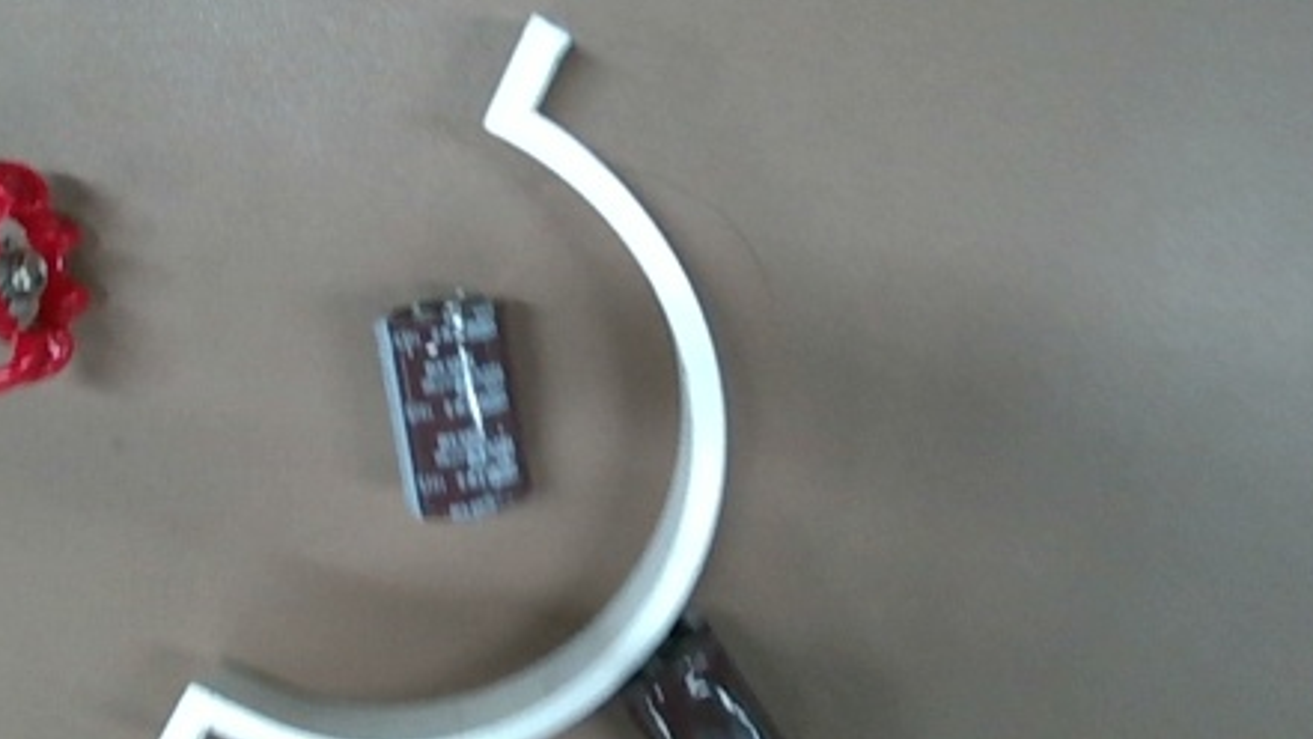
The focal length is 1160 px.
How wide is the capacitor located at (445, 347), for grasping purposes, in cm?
2.7
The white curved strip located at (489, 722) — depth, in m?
0.275
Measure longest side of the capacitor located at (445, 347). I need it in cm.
5.0
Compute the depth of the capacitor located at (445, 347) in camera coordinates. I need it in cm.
25.9
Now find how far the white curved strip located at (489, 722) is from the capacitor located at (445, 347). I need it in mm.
90
